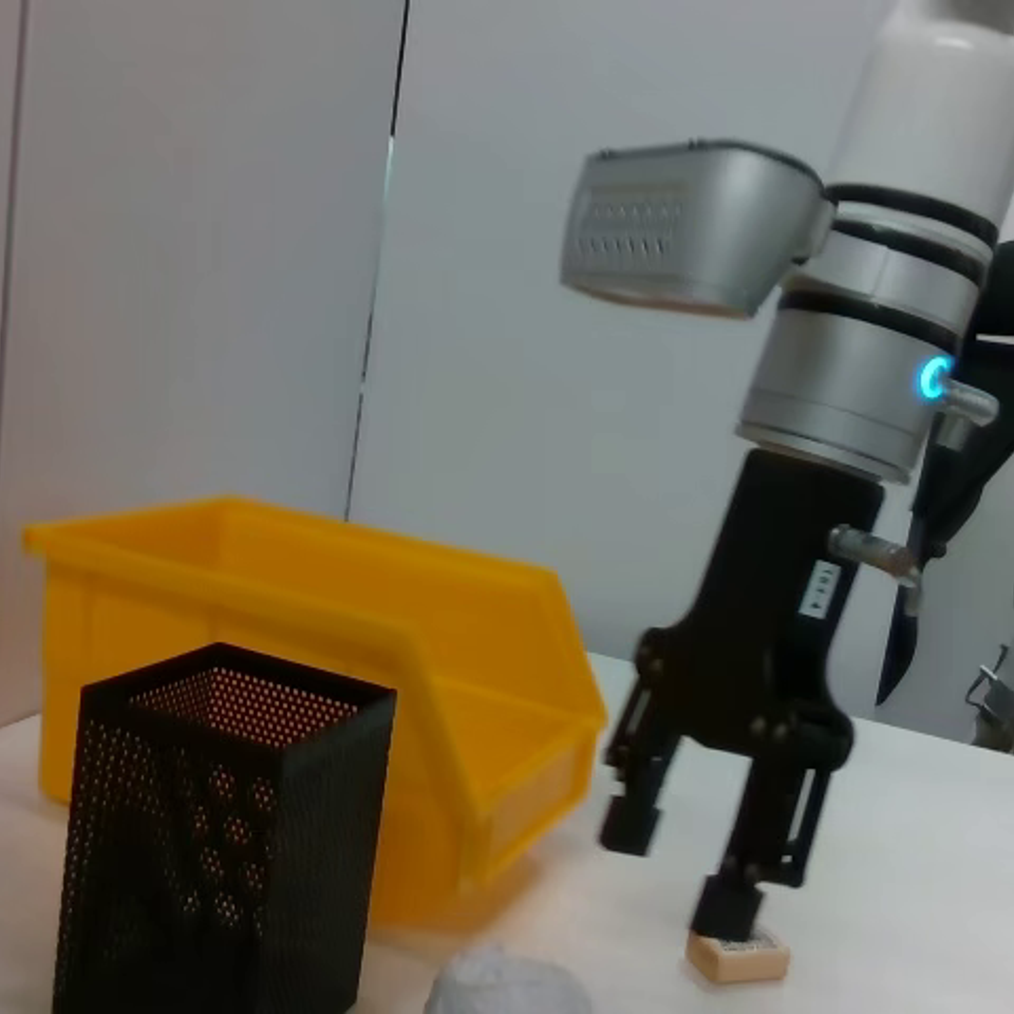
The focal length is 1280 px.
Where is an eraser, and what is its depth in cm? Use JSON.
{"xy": [759, 960], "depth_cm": 48.1}
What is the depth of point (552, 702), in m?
0.58
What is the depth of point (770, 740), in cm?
40.7
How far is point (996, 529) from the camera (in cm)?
241.8
